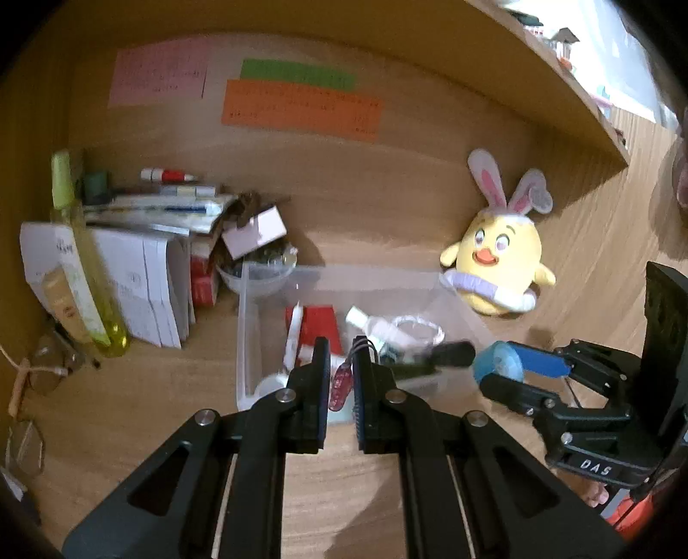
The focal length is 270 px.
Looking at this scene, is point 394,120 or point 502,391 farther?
point 394,120

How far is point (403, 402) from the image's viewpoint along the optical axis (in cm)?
7.6

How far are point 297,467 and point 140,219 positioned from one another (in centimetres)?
26.5

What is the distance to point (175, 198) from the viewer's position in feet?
0.737

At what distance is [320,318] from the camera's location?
11.61 inches

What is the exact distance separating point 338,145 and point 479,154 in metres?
0.232

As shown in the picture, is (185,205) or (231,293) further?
(231,293)

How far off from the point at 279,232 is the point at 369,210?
0.158 m

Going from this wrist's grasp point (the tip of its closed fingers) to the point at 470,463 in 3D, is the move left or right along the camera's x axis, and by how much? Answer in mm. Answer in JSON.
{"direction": "right", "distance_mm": 35}

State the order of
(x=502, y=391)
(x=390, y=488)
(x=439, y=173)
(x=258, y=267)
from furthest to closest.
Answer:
(x=439, y=173)
(x=258, y=267)
(x=390, y=488)
(x=502, y=391)

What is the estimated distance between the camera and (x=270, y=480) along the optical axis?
1.84 inches

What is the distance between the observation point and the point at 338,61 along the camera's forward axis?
0.252m

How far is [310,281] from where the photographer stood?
300 millimetres

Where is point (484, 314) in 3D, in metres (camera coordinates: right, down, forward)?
(0.251, 0.065, 0.419)

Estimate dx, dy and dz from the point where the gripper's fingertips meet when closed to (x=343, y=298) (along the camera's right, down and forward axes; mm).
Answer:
(0, -10, 197)

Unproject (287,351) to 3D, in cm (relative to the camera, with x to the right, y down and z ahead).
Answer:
(-5.5, 7.3, 24.8)

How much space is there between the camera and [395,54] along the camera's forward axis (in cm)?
24.1

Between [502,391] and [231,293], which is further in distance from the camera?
[231,293]

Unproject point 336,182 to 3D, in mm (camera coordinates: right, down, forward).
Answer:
(-10, -134, 357)

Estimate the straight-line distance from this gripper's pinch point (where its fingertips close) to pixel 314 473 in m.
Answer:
0.141

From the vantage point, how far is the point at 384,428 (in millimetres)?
70

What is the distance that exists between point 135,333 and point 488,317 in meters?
0.528

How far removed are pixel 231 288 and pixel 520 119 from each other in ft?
1.837

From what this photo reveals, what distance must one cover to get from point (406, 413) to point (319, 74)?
13.94 inches

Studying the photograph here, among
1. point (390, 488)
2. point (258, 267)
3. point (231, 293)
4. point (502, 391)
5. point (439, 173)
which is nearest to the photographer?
point (502, 391)

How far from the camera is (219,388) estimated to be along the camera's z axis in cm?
22.4

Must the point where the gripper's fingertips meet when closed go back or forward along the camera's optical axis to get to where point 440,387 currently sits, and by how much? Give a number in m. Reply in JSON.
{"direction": "forward", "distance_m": 0.085}
